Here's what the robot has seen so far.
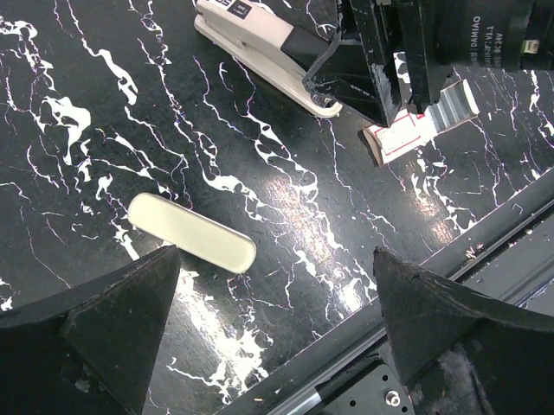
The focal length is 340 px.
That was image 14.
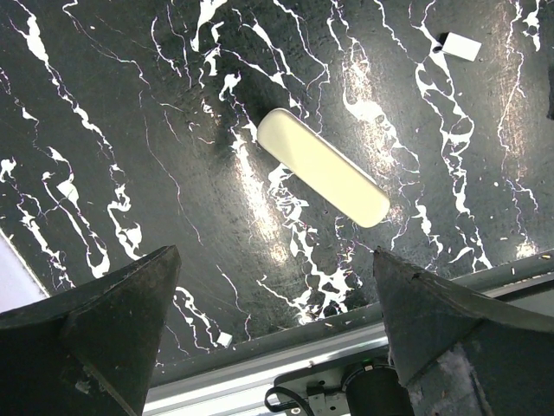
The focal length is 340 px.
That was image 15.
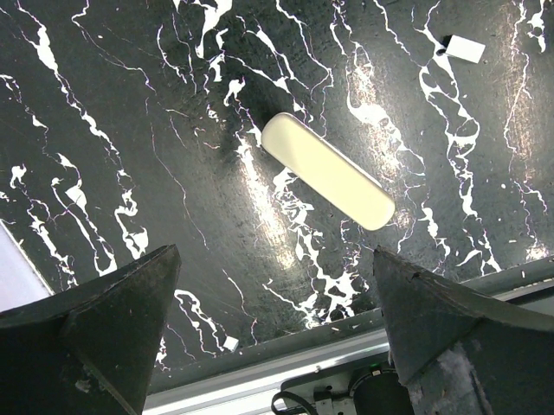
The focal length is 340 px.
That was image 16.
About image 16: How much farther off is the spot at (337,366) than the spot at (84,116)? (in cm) 8.7cm
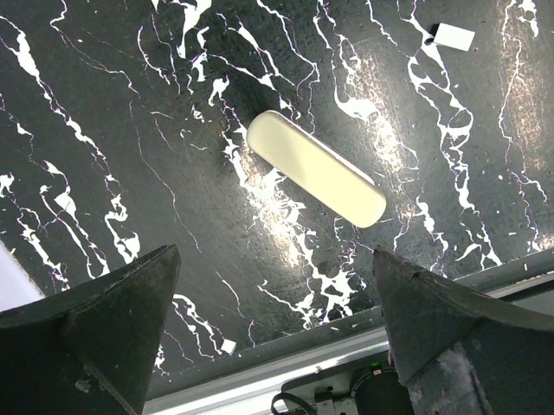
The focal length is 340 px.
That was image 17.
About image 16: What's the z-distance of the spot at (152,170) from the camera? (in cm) 27.1cm
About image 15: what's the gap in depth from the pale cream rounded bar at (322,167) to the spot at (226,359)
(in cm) 14.0cm
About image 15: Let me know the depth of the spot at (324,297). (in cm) 31.7cm
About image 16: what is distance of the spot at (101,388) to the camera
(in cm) 8.6cm
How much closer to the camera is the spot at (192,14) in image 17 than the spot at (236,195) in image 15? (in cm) 5.1cm
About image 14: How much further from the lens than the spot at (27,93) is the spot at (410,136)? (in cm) 5.6cm
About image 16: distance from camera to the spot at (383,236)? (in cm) 29.2cm
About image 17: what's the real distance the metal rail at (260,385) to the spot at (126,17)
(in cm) 34.6cm
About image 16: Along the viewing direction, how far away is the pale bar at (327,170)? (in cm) 22.3cm
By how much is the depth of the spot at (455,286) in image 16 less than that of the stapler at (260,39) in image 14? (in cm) 16.5cm
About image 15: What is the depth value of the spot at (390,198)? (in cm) 28.2cm
